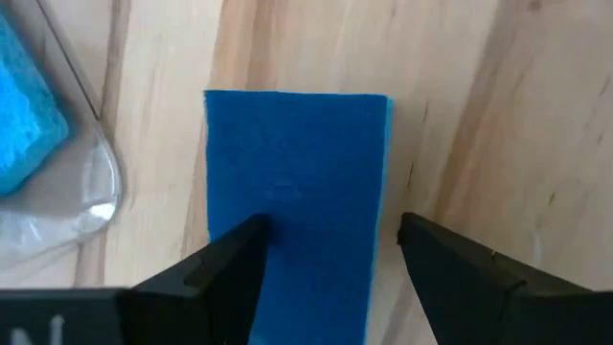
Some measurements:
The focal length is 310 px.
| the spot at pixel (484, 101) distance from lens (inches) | 3.8 |
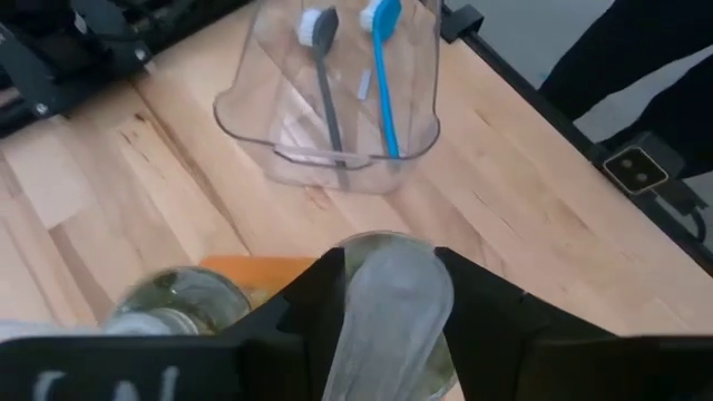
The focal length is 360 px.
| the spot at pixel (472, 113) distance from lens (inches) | 15.5 |
